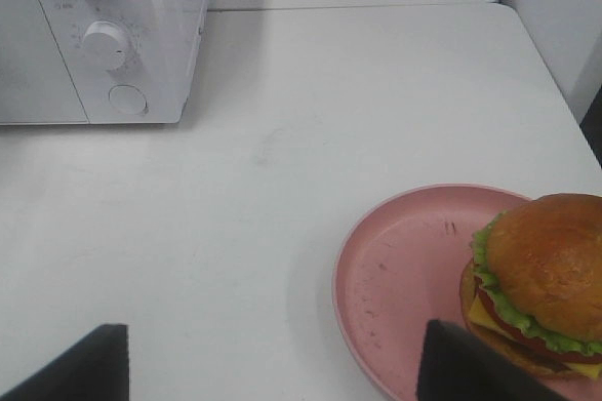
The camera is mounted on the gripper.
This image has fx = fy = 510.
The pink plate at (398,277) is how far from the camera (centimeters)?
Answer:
40.2 centimetres
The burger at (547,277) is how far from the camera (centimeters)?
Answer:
29.5 centimetres
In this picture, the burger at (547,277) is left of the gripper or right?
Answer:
Right
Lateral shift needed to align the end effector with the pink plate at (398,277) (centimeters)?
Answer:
Right 10.3 centimetres
